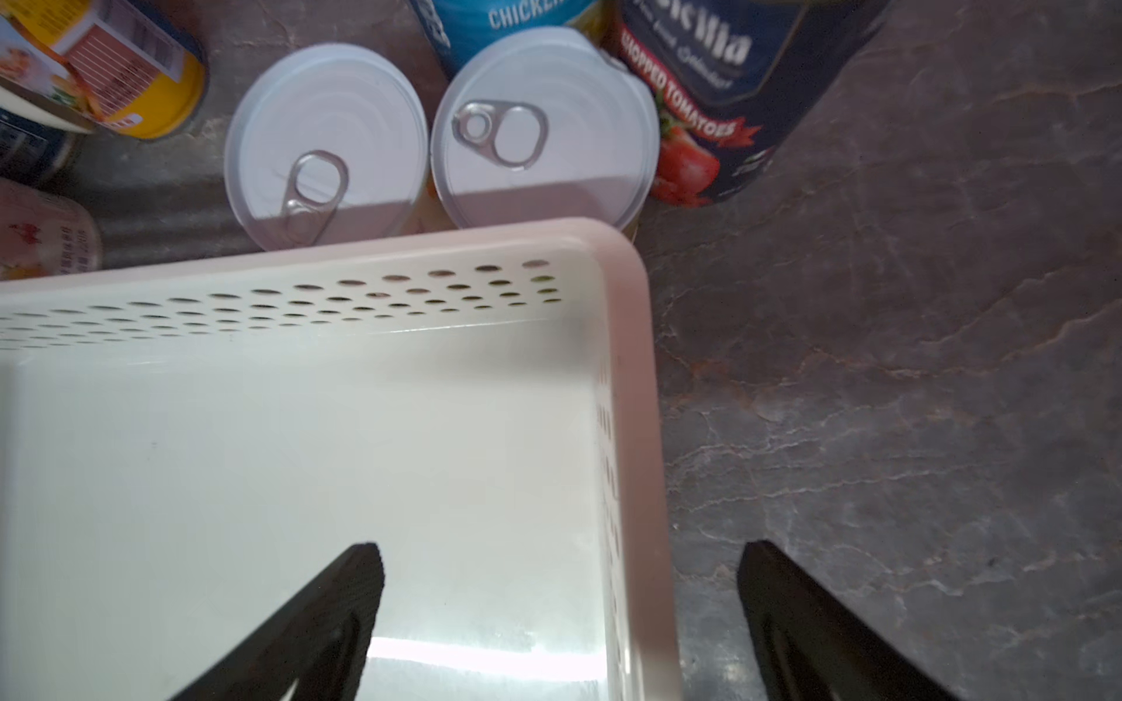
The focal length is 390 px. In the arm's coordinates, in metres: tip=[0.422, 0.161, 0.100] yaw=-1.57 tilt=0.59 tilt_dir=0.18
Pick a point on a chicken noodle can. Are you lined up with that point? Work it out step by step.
Chicken noodle can: pixel (99, 54)
Spot straight below the gripper: (579, 487)
Offset right in the image: about -0.213 m
Offset up in the image: about 0.180 m
Image right, in the arm's axes = (cos(yaw), sin(yaw)) = (cos(-1.57), sin(-1.57)) = (0.001, -1.000)
Image up, in the arm's axes = (-sin(yaw), cos(yaw)) = (1.000, 0.001)
Move = offset right * image right + offset up * image up = -0.213 * (0.001, -1.000) + 0.180 * (1.000, 0.001) = (0.180, 0.213) m
Goal = tip + move = (0.422, 0.161) + (0.180, 0.213) = (0.602, 0.374) m
Length of the move = sqrt(0.180^2 + 0.213^2) = 0.279 m
Lined up (within 0.02 m)? 0.279 >= 0.02, so no
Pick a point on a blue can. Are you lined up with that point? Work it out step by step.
Blue can: pixel (465, 25)
Spot straight below the gripper: (579, 487)
Offset right in the image: about -0.034 m
Offset up in the image: about 0.155 m
Image right, in the arm's axes = (cos(yaw), sin(yaw)) = (cos(-1.57), sin(-1.57)) = (0.001, -1.000)
Image up, in the arm's axes = (-sin(yaw), cos(yaw)) = (1.000, 0.001)
Move = offset right * image right + offset up * image up = -0.034 * (0.001, -1.000) + 0.155 * (1.000, 0.001) = (0.155, 0.034) m
Goal = tip + move = (0.422, 0.161) + (0.155, 0.034) = (0.577, 0.195) m
Length of the move = sqrt(0.155^2 + 0.034^2) = 0.159 m
Lined up (within 0.02 m)? 0.159 >= 0.02, so no
